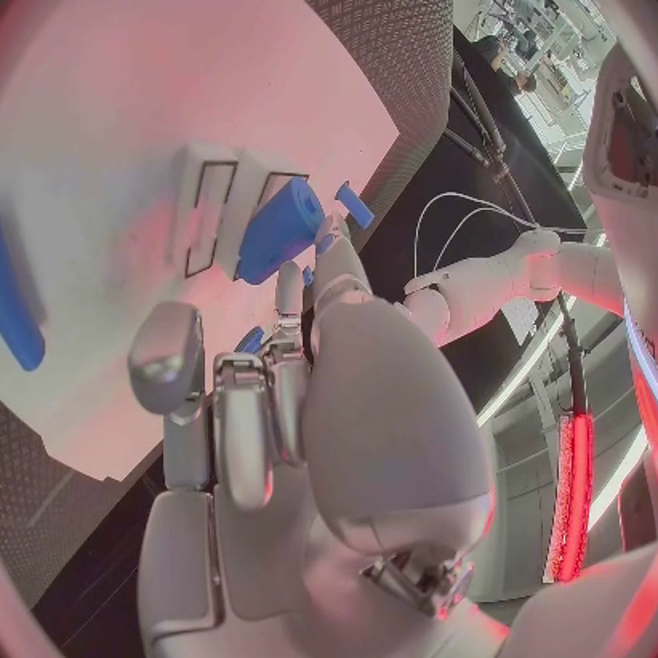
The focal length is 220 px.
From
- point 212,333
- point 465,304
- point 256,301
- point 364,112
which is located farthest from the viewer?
point 465,304

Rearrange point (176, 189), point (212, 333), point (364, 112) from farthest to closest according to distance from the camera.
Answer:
point (212, 333) > point (364, 112) > point (176, 189)

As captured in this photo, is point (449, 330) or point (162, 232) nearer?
point (162, 232)

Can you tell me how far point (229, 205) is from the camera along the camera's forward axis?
93mm

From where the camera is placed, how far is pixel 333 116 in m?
0.12

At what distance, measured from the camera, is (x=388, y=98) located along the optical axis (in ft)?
0.50

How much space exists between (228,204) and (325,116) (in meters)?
0.08

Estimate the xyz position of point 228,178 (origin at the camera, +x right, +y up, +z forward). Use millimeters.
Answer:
(-44, 53, 80)

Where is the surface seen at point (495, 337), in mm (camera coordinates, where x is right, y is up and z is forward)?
(887, -35, 951)

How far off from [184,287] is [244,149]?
7.7 cm

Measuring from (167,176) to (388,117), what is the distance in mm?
215

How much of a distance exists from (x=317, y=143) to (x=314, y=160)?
14mm

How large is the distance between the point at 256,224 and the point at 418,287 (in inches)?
12.23

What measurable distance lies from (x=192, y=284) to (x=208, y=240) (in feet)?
0.13

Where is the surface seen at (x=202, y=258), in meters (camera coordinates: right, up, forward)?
(-0.067, 0.030, 0.101)

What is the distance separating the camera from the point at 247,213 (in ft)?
0.34

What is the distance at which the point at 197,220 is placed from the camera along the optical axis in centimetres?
8.2

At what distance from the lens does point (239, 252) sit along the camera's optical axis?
0.383ft

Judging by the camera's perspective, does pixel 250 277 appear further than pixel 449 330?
No

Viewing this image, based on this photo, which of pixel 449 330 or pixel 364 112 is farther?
pixel 449 330

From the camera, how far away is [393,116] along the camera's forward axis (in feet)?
0.61

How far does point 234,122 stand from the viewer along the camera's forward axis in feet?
0.24

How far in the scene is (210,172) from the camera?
7.0cm
